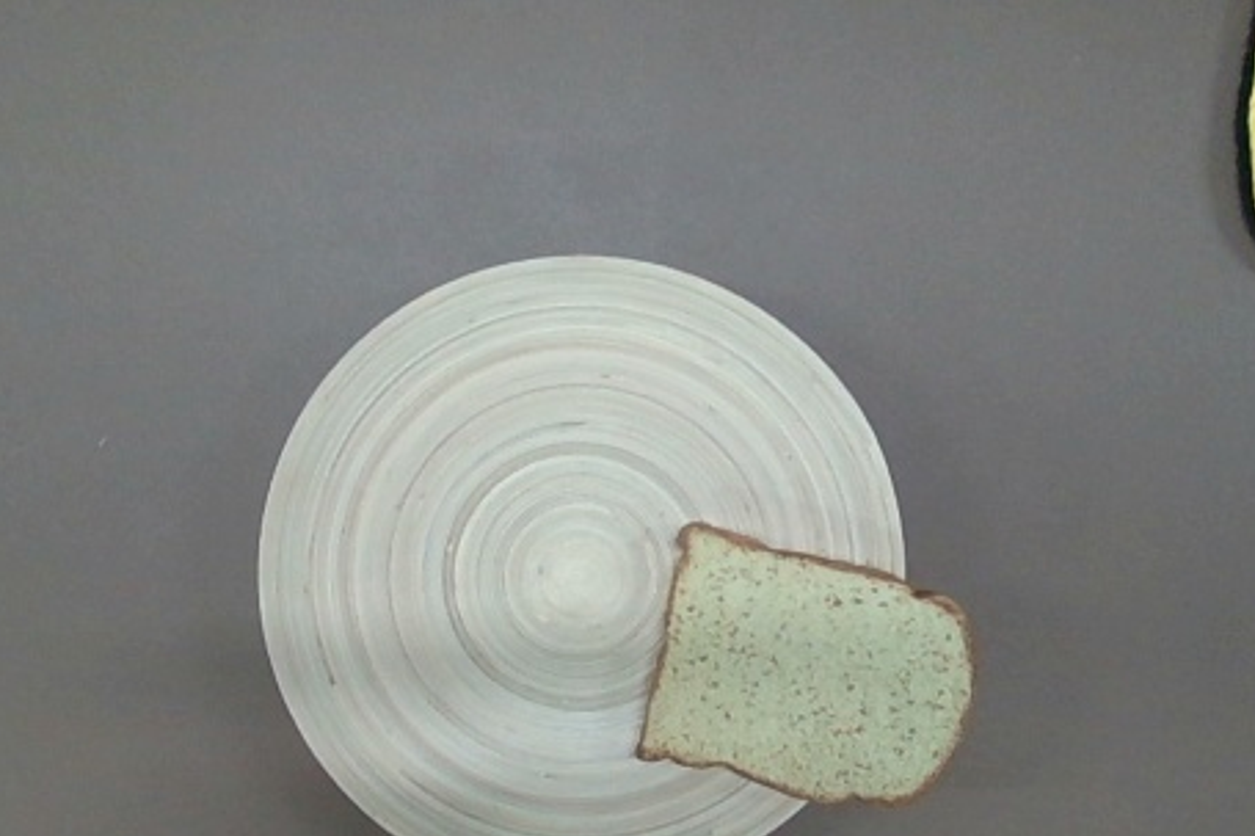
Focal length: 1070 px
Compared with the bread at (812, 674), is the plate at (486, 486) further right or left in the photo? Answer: left
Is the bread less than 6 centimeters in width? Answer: no
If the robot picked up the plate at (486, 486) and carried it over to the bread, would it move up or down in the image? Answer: down
